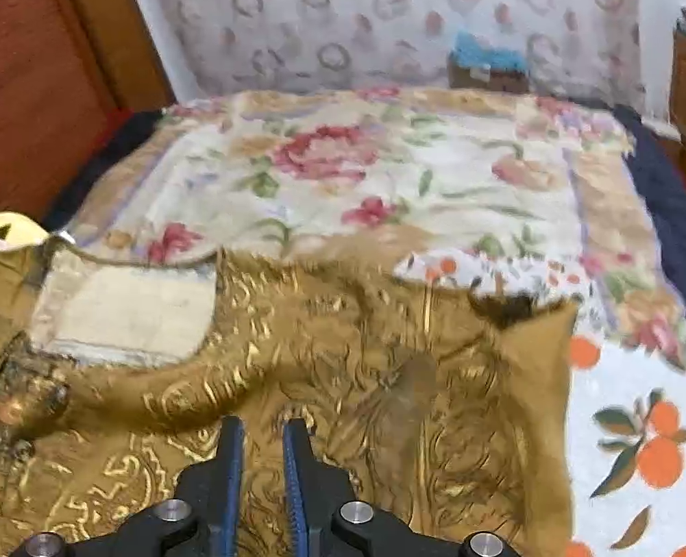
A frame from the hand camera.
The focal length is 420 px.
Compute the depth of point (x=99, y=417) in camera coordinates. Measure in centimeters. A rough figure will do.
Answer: 17
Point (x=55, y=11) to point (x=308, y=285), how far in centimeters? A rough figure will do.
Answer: 122
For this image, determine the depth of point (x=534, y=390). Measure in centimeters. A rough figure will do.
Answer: 15
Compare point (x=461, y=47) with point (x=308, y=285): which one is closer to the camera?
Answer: point (x=308, y=285)
